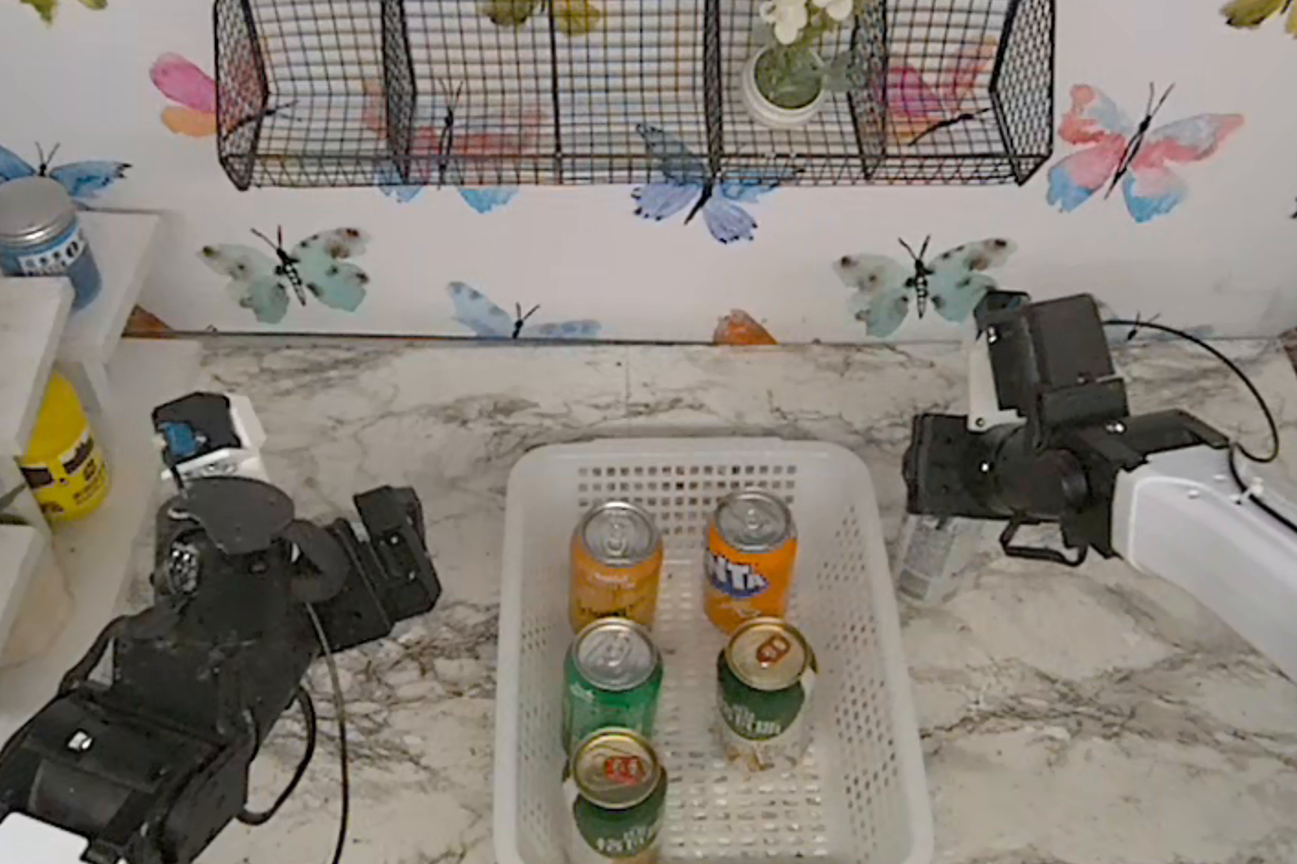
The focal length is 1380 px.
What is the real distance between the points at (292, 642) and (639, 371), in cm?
62.5
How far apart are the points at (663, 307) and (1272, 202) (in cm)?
51.7
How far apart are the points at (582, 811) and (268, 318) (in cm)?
61.5
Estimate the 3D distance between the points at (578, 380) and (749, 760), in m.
0.41
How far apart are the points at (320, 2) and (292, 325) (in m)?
0.35
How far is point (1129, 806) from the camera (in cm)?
95.7
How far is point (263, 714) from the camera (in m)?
0.60
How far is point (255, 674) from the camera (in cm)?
60.7
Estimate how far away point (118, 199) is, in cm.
115.6
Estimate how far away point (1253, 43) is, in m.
1.04
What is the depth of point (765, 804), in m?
0.95
